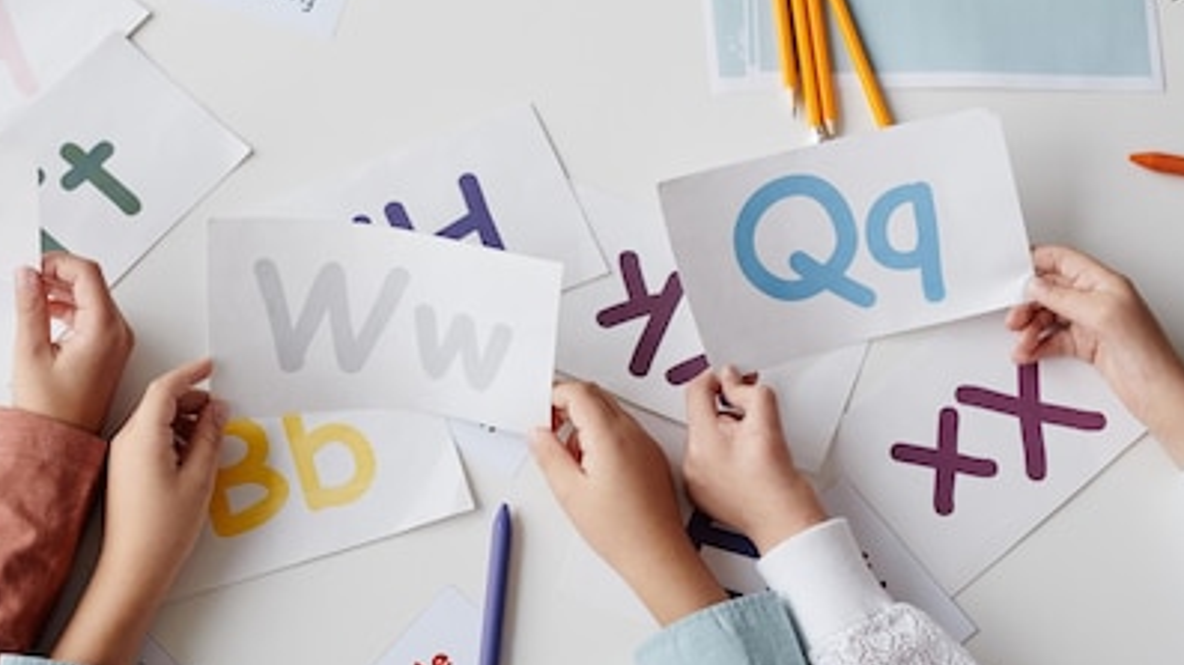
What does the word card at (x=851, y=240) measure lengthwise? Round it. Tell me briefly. Maybe 7 in.
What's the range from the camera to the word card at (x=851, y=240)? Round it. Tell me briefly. About 44 in.
